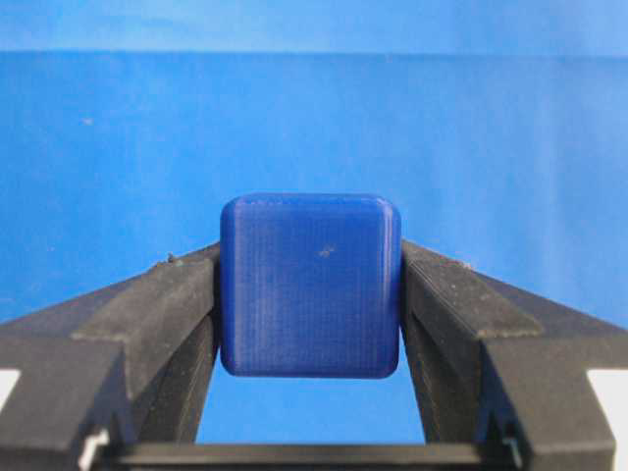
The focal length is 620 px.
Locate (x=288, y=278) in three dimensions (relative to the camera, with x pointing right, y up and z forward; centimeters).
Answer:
(-0.3, -1.0, 13.3)

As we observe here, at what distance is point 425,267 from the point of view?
13.2 cm

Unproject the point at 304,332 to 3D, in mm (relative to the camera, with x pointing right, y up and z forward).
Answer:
(0, -22, 134)

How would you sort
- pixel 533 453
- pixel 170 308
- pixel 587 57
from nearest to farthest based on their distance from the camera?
pixel 533 453 < pixel 170 308 < pixel 587 57

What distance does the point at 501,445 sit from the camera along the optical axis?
0.278ft

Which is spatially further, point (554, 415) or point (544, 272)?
point (544, 272)

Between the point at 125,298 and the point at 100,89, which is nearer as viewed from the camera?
the point at 125,298

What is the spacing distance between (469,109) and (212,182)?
0.481 feet

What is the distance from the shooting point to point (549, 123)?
34.2 cm

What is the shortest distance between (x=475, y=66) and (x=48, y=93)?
0.236m

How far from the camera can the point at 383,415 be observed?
13.48 inches

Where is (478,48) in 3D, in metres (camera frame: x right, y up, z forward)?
(0.096, 0.100, 0.342)

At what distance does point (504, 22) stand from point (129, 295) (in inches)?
11.69

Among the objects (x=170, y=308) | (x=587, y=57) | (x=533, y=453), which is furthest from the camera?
(x=587, y=57)

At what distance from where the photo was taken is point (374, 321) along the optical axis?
13.3cm

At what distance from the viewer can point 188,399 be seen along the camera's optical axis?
129 millimetres

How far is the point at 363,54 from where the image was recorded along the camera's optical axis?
0.343 m

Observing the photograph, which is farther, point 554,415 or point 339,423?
point 339,423

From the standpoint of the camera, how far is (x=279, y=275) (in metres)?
0.133

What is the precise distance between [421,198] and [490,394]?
260mm

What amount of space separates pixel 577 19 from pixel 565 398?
0.313 m

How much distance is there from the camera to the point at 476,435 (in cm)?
9.8
